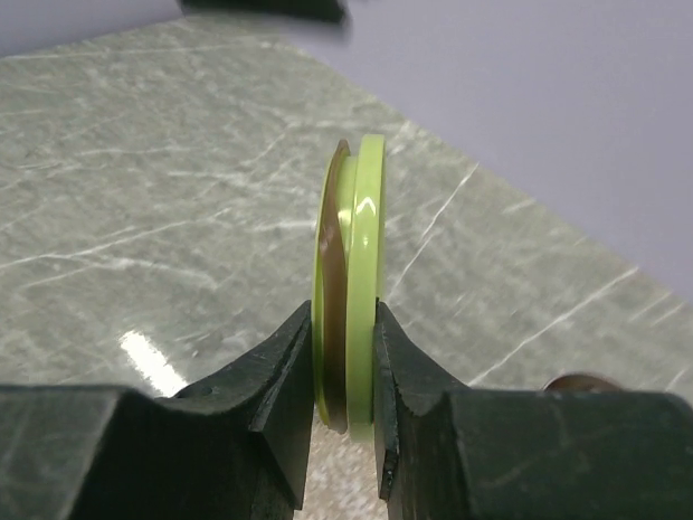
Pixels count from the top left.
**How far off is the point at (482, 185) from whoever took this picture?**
58 centimetres.

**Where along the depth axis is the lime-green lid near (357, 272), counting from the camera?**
12 centimetres.

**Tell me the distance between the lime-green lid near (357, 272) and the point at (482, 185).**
51 centimetres.

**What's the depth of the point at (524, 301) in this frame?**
47 centimetres.

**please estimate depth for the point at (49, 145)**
50 centimetres.

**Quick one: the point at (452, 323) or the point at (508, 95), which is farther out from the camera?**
The point at (508, 95).

